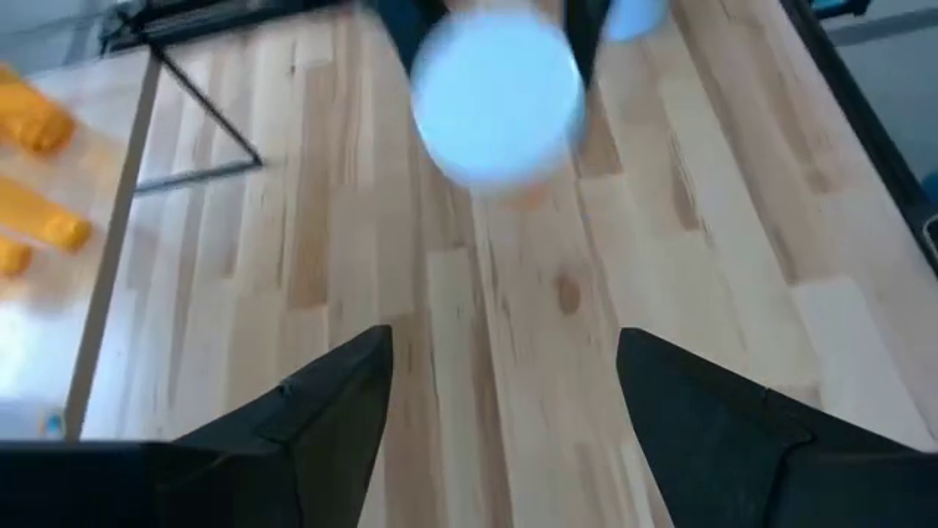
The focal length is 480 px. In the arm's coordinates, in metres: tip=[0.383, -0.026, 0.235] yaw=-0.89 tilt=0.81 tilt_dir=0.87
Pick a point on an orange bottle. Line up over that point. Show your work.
Orange bottle: at (34, 217)
Where the gripper would land: (557, 447)
Offset right in the picture: about -0.275 m
Offset up in the picture: about 0.110 m
Picture right, in the arm's axes = (cos(yaw), sin(yaw)) = (cos(-0.89), sin(-0.89)) = (0.629, -0.777)
Picture up, in the arm's axes = (-sin(yaw), cos(yaw)) = (0.777, 0.629)
Move = offset right * picture right + offset up * picture up = -0.275 * (0.629, -0.777) + 0.110 * (0.777, 0.629) = (-0.088, 0.283) m
Target = tip + move = (0.383, -0.026) + (-0.088, 0.283) = (0.295, 0.257) m
Length of the move = sqrt((-0.088)^2 + 0.283^2) = 0.296 m
Lined up already (within 0.02 m)? 0.296 >= 0.02, so no
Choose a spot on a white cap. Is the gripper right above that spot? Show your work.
White cap: at (516, 94)
Where the gripper would land: (557, 447)
Offset right in the picture: about 0.003 m
Offset up in the picture: about 0.069 m
Picture right, in the arm's axes = (cos(yaw), sin(yaw)) = (cos(-0.89), sin(-0.89)) = (0.629, -0.777)
Picture up, in the arm's axes = (-sin(yaw), cos(yaw)) = (0.777, 0.629)
Move = offset right * picture right + offset up * picture up = 0.003 * (0.629, -0.777) + 0.069 * (0.777, 0.629) = (0.056, 0.041) m
Target = tip + move = (0.383, -0.026) + (0.056, 0.041) = (0.439, 0.015) m
Length of the move = sqrt(0.056^2 + 0.041^2) = 0.069 m
Lined up (within 0.02 m)? 0.069 >= 0.02, so no
